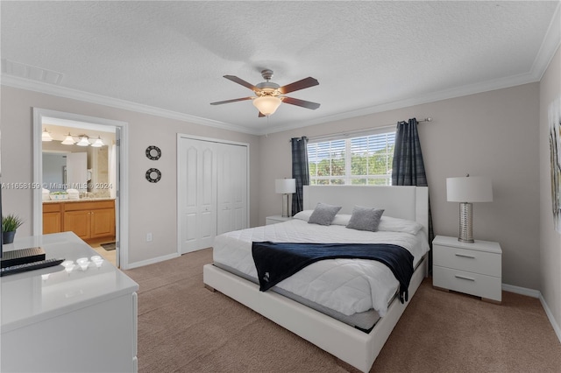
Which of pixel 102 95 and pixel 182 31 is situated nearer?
pixel 182 31

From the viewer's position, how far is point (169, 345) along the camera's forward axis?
202cm

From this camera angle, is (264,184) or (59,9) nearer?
(59,9)

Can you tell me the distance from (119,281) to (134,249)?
127 inches

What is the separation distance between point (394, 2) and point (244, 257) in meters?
2.48

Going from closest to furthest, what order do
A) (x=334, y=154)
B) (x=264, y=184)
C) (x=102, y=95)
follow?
1. (x=102, y=95)
2. (x=334, y=154)
3. (x=264, y=184)

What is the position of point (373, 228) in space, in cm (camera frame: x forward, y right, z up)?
(321, 121, -55)

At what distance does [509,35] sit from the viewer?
2051 mm

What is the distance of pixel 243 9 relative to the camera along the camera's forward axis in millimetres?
1718

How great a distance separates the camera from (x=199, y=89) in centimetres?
319

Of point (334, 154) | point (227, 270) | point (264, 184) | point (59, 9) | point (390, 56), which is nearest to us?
point (59, 9)

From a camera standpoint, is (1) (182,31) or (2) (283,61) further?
(2) (283,61)

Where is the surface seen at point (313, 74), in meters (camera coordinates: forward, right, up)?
(2.74, 0.36, 1.24)

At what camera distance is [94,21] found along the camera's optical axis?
6.10 feet

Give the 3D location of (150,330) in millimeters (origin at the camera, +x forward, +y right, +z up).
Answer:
(2211, -1164, -1290)

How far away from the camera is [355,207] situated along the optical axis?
368 centimetres

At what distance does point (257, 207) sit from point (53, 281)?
478 cm

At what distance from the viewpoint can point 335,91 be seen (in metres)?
3.26

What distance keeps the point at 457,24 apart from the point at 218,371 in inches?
124

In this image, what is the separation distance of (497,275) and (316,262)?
2.08m

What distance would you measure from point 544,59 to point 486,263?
208 centimetres

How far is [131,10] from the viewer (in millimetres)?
1748

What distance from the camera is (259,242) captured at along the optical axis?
2555 mm
